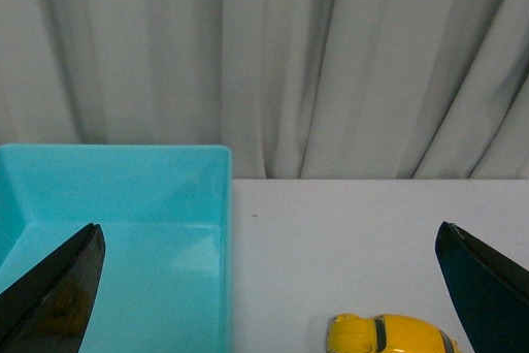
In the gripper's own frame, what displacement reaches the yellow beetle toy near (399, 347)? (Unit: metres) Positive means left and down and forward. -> -0.120, 0.216, 0.108
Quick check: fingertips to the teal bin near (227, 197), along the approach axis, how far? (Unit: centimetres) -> 21.6
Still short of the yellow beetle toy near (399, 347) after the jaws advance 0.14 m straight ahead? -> no
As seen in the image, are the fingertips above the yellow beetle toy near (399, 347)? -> yes
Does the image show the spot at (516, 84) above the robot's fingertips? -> yes
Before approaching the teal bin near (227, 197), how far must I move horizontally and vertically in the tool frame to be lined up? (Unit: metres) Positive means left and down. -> 0.008, 0.159
